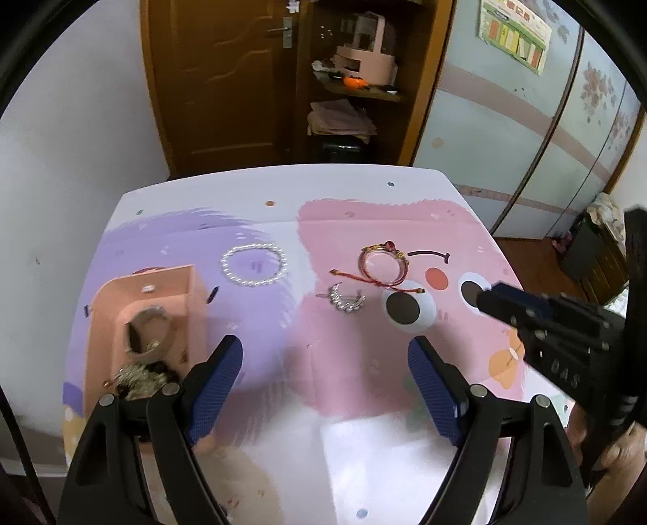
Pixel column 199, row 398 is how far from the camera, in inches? 3
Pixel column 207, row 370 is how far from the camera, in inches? 3
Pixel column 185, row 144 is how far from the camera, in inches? 49
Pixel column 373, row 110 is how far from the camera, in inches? 39
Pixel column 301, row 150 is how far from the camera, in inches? 55
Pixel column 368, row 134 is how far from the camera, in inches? 40
